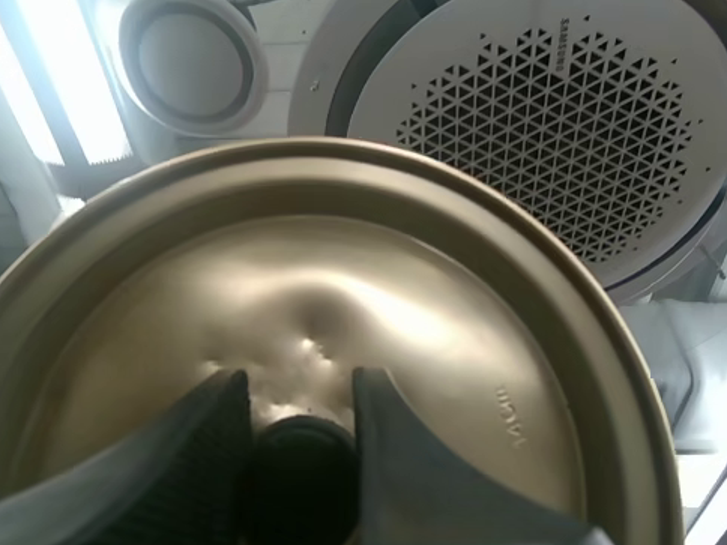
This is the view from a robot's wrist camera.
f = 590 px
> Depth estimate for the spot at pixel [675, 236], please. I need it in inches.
45.4 inches
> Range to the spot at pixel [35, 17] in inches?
44.3 inches
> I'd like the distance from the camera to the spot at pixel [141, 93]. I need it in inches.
49.0 inches
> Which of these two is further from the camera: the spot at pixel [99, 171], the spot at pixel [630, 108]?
The spot at pixel [99, 171]
